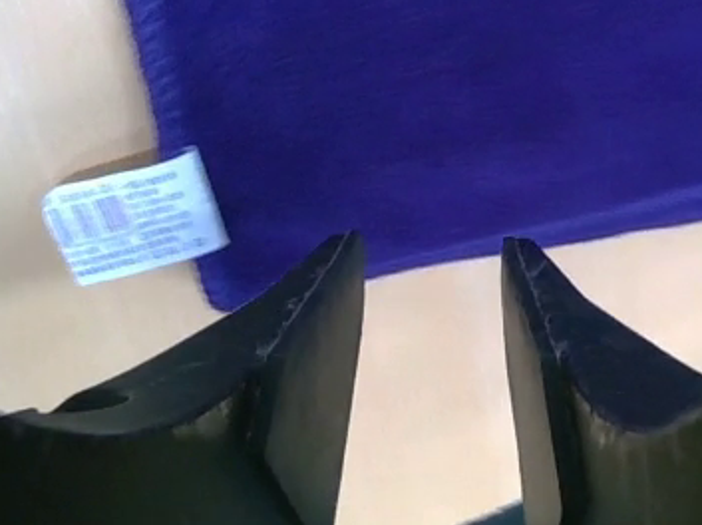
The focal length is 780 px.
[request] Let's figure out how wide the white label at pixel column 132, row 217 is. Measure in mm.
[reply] ~22 millimetres
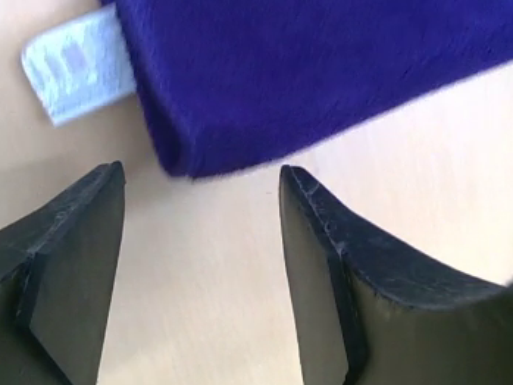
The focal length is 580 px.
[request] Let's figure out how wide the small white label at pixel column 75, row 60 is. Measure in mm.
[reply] ~28 millimetres
